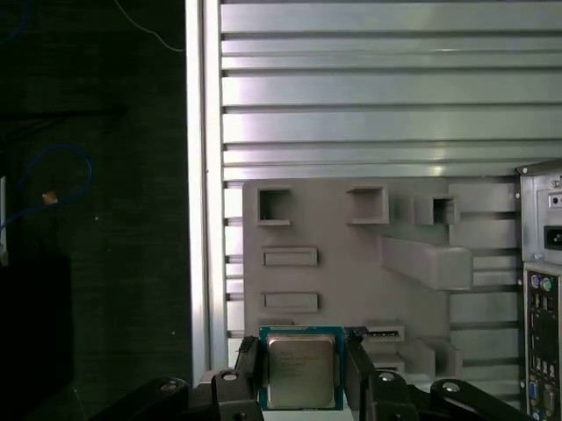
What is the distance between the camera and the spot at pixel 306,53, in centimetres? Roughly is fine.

37

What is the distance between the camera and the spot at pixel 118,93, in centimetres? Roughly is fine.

121

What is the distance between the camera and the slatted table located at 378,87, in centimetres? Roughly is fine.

37

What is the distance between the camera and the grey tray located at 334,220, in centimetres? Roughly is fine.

37

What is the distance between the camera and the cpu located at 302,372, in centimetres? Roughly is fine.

15

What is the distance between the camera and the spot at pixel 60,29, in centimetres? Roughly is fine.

121

